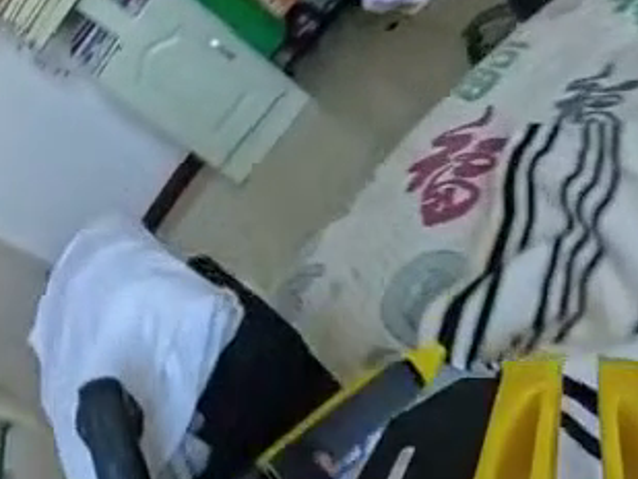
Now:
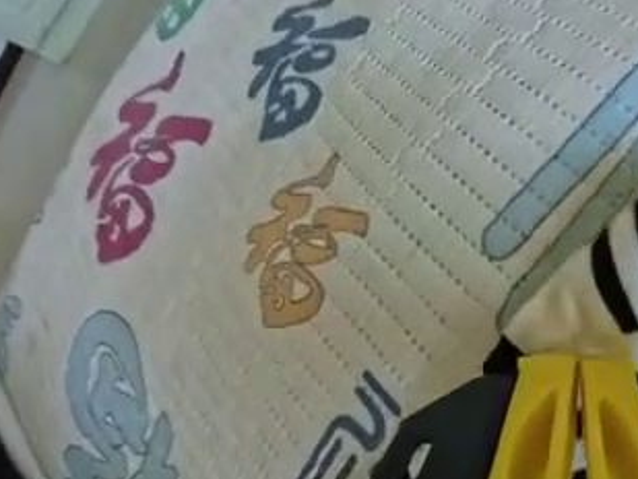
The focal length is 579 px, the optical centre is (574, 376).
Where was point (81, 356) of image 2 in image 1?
[398, 288]
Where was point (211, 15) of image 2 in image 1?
[510, 86]
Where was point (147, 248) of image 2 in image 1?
[474, 212]
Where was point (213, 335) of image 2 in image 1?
[543, 246]
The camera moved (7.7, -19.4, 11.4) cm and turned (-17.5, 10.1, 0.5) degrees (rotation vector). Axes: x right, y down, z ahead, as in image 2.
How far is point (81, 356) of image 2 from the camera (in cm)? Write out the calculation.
Same point in image 1: (398, 288)
Lens distortion: too large to triangulate
Depth ≈ 28.1 cm
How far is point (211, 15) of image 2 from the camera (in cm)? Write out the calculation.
Same point in image 1: (510, 86)
Lens distortion: too large to triangulate
Depth ≈ 27.5 cm
